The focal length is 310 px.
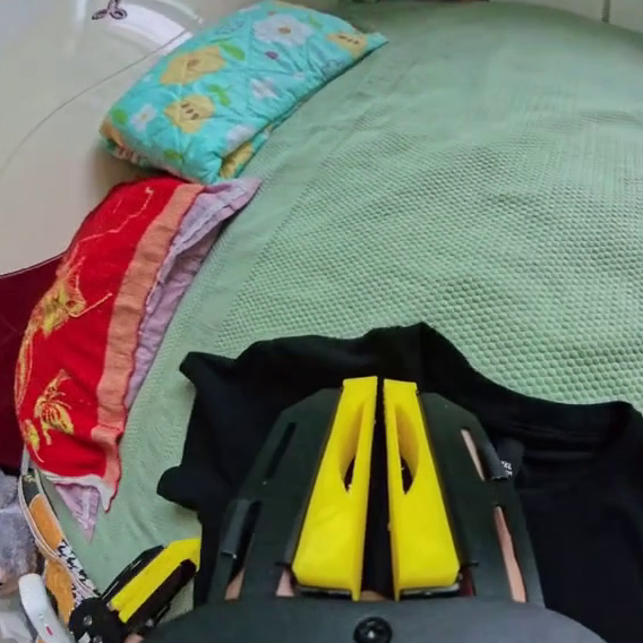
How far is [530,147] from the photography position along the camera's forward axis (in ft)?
0.872

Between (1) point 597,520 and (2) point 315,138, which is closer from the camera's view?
(1) point 597,520

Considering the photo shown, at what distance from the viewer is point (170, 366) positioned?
1.257ft

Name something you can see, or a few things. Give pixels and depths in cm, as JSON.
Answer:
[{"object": "shirt", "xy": [631, 533], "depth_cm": 9.9}]

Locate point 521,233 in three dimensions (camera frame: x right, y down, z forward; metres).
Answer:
(0.162, -0.082, 0.230)

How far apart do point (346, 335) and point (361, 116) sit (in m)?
0.348

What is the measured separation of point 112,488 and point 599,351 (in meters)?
0.571

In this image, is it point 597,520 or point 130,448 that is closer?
point 597,520

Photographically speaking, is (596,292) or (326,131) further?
(326,131)

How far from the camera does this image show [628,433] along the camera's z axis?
0.398ft

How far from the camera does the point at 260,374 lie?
286 mm

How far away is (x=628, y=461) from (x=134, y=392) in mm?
531

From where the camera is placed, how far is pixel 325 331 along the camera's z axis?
287mm

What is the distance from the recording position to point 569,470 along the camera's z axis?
13.8 centimetres

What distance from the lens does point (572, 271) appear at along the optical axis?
19.5 cm

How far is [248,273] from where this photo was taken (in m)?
0.374

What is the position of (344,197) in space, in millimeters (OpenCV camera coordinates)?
(22, -141, 353)

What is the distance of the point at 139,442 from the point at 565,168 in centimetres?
57.2
